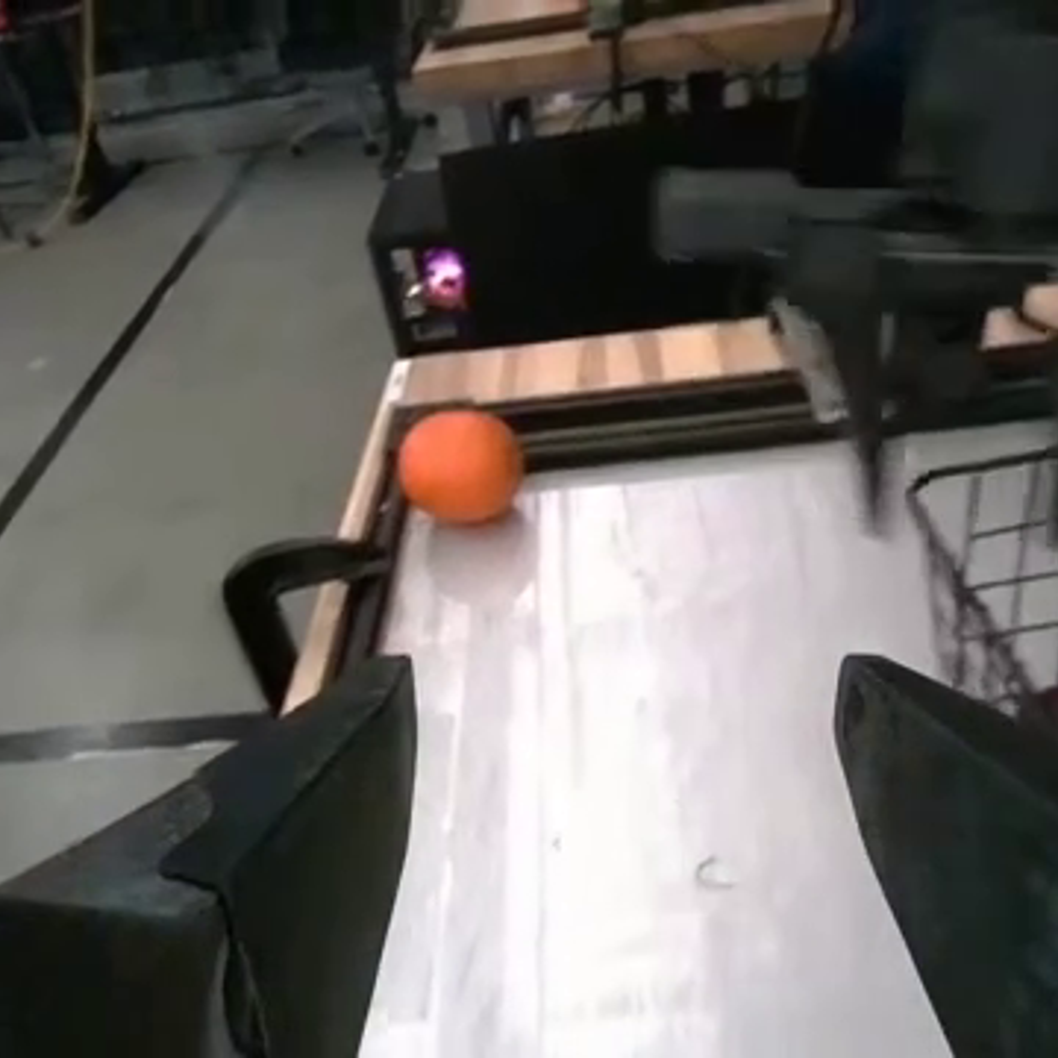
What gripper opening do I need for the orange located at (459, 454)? 7.6 centimeters
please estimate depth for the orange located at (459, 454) 57.9 centimeters
